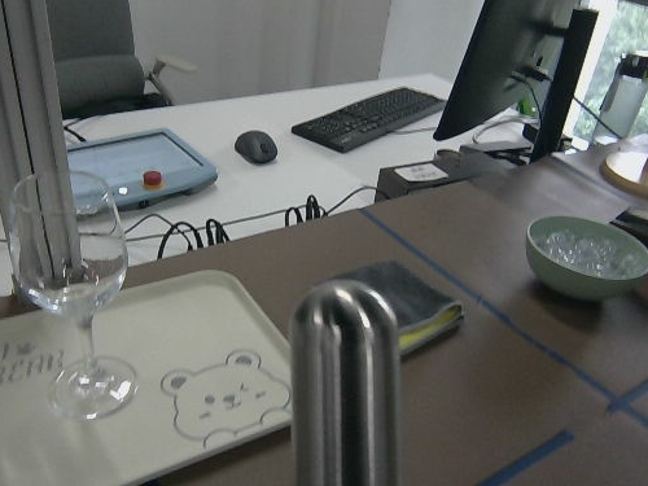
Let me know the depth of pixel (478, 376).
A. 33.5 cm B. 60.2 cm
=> B. 60.2 cm
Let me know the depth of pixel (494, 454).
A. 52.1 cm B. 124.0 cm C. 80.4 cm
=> A. 52.1 cm
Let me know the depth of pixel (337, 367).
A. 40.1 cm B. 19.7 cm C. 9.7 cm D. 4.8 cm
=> C. 9.7 cm
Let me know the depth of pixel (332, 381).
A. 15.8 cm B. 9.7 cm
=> B. 9.7 cm
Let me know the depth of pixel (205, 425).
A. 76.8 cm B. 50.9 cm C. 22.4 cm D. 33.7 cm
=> B. 50.9 cm
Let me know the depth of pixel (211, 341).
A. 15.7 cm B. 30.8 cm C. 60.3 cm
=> C. 60.3 cm
